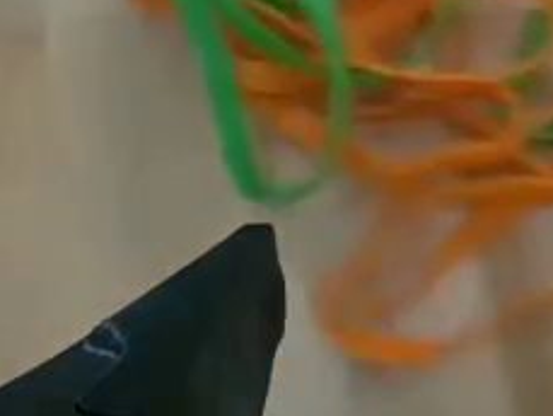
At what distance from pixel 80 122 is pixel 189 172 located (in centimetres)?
2.9

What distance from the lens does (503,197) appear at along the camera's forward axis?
0.16 m

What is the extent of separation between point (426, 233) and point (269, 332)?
2.74 inches

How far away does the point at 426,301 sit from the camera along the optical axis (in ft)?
0.52

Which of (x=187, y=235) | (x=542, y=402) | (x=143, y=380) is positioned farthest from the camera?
(x=187, y=235)

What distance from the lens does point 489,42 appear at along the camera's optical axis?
169 millimetres

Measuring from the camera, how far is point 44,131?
7.34 inches

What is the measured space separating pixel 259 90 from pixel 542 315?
0.07 meters

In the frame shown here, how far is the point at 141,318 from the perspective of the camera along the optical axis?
0.259ft

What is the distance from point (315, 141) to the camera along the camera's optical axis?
0.17 m

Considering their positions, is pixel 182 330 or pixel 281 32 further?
pixel 281 32

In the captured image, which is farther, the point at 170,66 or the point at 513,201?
the point at 170,66

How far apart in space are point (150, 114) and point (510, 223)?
8.3 centimetres

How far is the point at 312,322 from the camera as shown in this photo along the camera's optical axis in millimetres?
164

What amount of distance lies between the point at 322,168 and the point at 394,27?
0.03m

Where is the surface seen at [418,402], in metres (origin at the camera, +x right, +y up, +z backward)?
(0.028, -0.038, -0.156)

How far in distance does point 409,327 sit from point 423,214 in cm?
2.3

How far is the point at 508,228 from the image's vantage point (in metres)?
0.16

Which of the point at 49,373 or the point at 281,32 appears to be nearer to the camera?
the point at 49,373

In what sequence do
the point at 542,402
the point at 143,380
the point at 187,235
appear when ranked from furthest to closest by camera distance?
the point at 187,235
the point at 542,402
the point at 143,380

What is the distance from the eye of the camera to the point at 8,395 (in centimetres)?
6.7

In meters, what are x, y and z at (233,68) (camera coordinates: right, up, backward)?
(-0.008, 0.028, -0.157)

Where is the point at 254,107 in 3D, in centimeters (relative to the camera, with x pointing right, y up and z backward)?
(-0.4, 2.2, -16.9)
